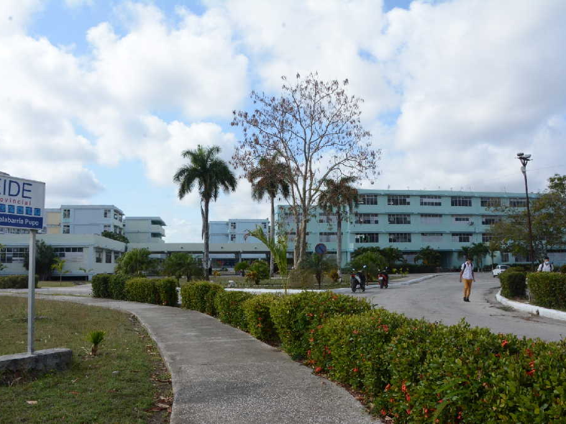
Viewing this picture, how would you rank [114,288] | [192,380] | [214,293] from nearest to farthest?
1. [192,380]
2. [214,293]
3. [114,288]

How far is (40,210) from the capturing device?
7086 mm

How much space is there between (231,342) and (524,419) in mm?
6681

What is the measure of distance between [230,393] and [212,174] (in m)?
34.0

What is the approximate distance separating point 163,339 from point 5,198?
437 centimetres

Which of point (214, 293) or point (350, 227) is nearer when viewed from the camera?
point (214, 293)

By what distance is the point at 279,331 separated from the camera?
781 centimetres

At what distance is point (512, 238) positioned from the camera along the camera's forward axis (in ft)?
142

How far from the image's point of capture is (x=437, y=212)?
65717 millimetres

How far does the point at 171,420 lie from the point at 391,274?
51393mm

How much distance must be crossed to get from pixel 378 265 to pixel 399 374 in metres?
31.4

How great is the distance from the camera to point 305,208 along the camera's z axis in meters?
28.9

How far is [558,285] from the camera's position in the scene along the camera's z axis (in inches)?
524

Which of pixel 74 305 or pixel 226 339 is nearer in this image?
pixel 226 339

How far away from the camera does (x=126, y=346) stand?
29.7 ft

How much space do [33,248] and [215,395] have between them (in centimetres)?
360

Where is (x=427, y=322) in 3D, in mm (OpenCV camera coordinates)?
(1514, 1162, 5147)

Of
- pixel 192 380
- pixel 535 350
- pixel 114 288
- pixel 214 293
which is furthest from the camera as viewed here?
pixel 114 288

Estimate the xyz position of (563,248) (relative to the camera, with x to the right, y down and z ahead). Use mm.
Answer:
(37107, 4861, 64976)

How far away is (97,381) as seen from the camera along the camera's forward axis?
6173 millimetres

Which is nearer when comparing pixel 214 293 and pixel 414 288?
pixel 214 293

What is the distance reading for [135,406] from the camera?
5243 millimetres

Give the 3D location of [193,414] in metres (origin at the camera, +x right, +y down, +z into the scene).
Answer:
(-0.89, 2.00, 4.84)
